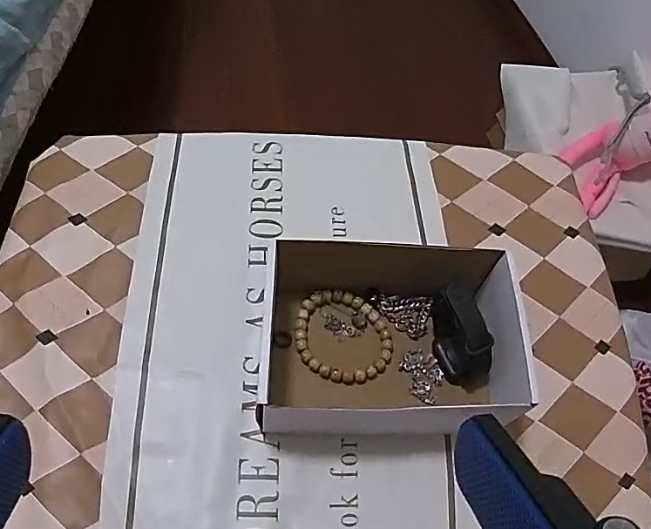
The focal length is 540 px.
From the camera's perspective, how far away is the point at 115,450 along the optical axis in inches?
13.41

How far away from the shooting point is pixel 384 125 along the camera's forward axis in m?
1.193

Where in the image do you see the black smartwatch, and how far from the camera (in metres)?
(461, 339), 0.369 metres

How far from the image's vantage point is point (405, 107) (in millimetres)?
1233

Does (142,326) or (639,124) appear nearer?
(142,326)

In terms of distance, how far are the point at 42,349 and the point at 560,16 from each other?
4.571ft

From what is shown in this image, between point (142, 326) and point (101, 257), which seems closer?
point (142, 326)

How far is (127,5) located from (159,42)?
25.5 cm

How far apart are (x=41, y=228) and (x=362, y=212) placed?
290mm

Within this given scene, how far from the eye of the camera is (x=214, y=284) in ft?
1.385

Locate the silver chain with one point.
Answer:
(400, 315)

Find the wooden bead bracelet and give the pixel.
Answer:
[343, 336]

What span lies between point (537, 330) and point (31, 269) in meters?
0.435

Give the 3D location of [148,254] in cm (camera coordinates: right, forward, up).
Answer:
(-14.7, 43.0, 0.8)

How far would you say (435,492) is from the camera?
0.352 meters

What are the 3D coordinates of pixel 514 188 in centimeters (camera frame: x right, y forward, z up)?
(19.2, 51.4, 7.5)

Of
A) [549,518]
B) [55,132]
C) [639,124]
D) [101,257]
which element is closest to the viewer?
[549,518]

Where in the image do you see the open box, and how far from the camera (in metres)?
[388, 419], 0.328 metres

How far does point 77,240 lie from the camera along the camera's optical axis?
42.9 cm

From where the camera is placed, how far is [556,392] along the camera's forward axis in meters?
0.402

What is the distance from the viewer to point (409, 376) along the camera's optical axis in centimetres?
39.7
